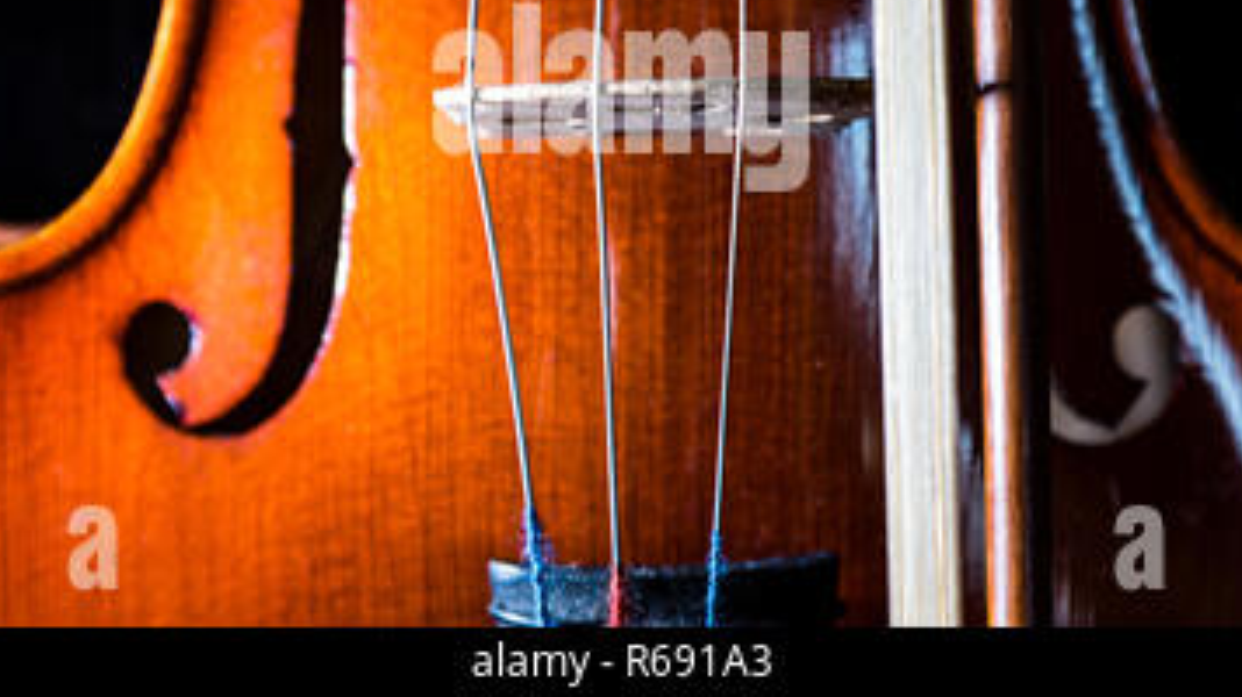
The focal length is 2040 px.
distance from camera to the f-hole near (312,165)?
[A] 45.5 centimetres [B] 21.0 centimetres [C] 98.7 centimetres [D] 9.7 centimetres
B
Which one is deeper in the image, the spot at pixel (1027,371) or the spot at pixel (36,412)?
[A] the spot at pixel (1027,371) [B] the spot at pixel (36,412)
B
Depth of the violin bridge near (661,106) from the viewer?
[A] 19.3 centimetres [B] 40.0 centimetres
A
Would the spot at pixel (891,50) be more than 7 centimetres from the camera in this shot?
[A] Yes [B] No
A
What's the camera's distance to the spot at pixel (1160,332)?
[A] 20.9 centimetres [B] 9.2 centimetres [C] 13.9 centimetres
A
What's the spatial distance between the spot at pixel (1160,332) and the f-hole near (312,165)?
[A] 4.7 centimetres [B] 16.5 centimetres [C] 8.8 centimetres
C
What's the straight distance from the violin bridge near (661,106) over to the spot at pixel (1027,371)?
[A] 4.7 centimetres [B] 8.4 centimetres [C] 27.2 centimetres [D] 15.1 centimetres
A
